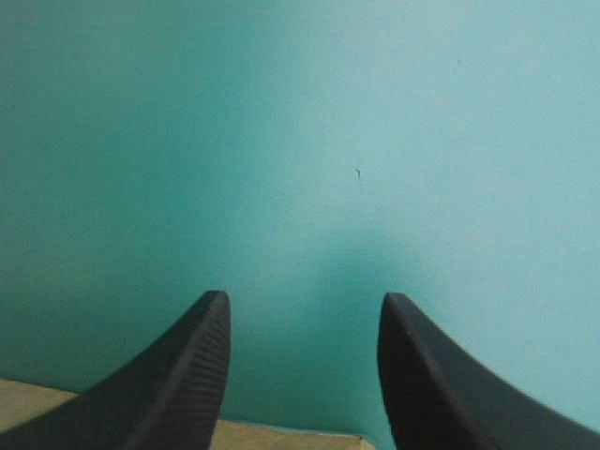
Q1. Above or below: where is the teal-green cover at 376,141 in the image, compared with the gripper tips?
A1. above

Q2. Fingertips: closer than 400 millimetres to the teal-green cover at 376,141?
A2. yes

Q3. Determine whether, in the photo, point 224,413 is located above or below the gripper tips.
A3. below

